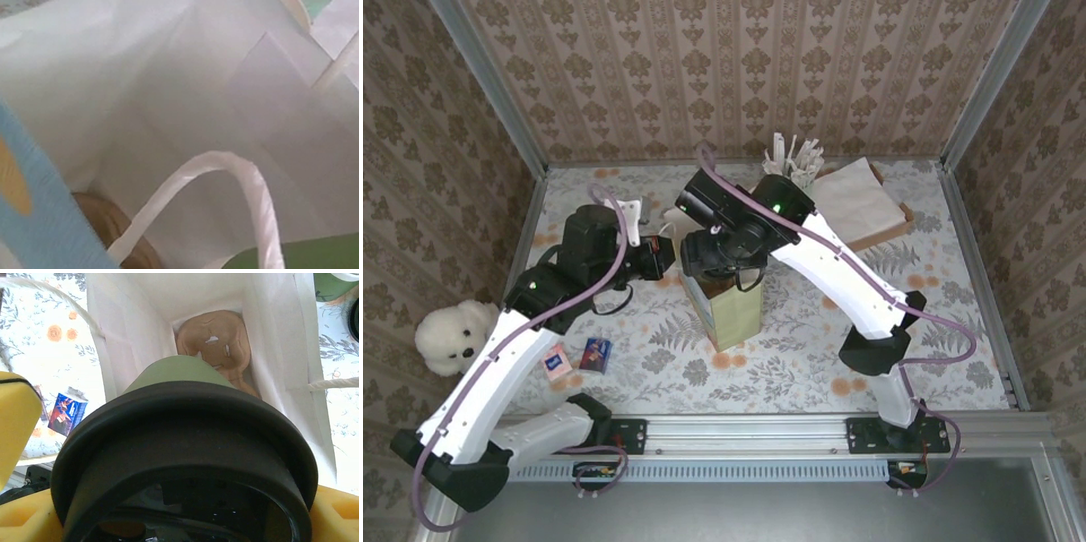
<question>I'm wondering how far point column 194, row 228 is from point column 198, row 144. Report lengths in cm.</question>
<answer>7.7 centimeters</answer>
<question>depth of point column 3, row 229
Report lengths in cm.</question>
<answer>19.5 centimeters</answer>
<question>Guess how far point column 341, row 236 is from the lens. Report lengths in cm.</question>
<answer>14.5 centimeters</answer>
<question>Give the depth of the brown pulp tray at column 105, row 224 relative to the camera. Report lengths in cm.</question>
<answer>37.1 centimeters</answer>
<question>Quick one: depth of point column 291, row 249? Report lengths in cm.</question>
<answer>15.4 centimeters</answer>
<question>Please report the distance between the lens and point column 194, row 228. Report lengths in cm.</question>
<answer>32.6 centimeters</answer>
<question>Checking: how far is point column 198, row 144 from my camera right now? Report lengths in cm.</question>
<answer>27.1 centimeters</answer>
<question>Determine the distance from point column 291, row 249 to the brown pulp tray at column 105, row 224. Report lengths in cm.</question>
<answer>23.5 centimeters</answer>
